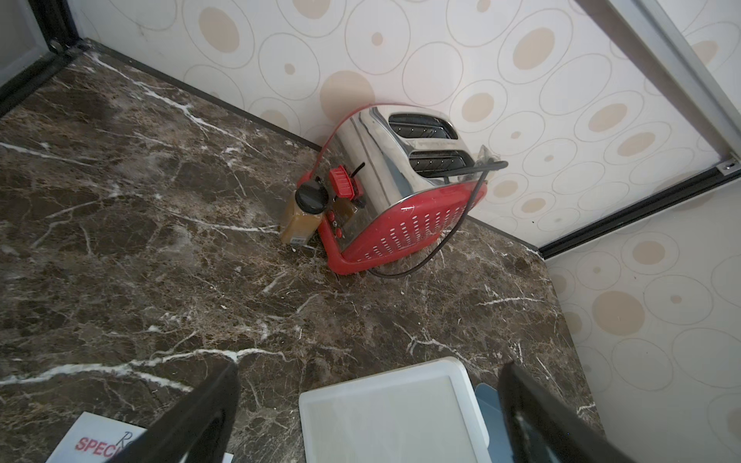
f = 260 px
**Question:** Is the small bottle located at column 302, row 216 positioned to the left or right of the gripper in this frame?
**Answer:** Left

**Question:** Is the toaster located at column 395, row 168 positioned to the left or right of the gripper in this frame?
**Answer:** Right

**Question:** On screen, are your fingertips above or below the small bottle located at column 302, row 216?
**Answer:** Below

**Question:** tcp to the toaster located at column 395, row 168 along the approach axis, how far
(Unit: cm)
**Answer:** About 26 centimeters

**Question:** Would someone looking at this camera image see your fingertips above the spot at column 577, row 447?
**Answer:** Yes

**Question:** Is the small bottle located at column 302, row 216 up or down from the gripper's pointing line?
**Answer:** Down

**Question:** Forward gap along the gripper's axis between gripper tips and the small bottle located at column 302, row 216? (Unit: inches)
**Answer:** About 10 inches

